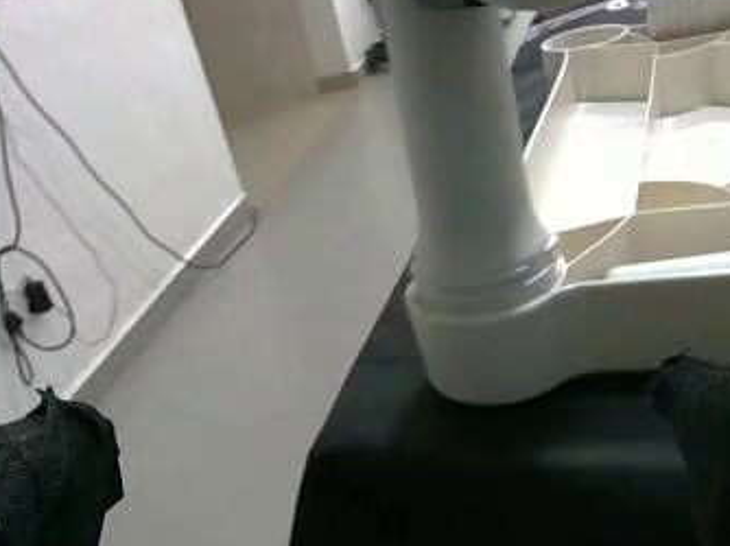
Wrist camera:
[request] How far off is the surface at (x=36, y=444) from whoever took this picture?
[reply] 8.3 centimetres
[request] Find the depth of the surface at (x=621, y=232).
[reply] 30.2 centimetres
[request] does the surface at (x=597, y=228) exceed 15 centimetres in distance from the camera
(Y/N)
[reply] Y
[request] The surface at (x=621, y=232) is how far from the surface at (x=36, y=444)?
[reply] 25.0 centimetres
